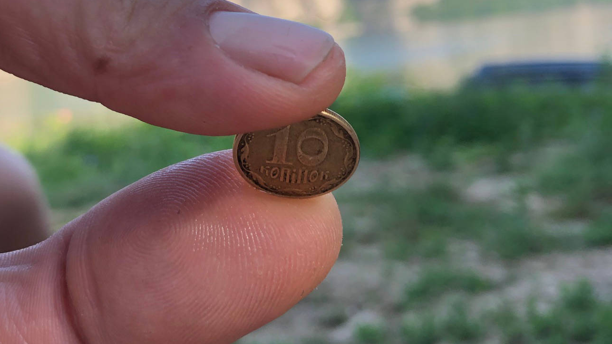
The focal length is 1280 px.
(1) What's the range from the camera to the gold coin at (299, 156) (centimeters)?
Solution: Estimated at 16.7 cm.
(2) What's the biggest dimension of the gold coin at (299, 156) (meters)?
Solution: around 0.016 m
